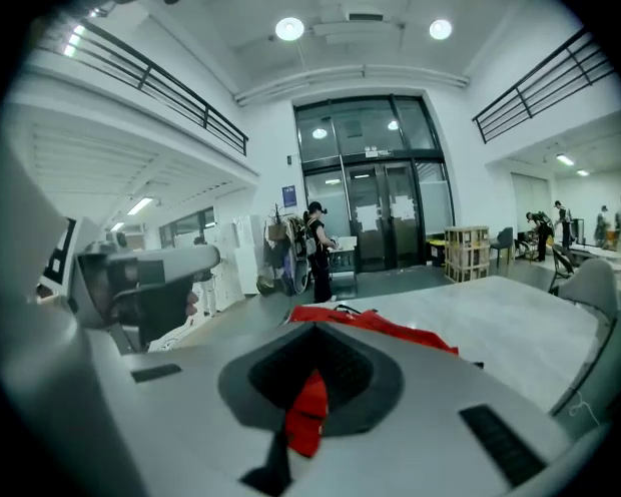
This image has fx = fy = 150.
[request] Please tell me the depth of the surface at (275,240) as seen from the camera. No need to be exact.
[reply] 276 centimetres
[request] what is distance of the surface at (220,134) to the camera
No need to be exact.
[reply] 232 centimetres
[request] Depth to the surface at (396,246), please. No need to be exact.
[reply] 315 centimetres
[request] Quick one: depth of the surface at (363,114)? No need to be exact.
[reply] 287 centimetres
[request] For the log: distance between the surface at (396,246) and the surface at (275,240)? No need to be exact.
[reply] 260 centimetres
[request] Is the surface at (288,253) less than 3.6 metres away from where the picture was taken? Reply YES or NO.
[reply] YES
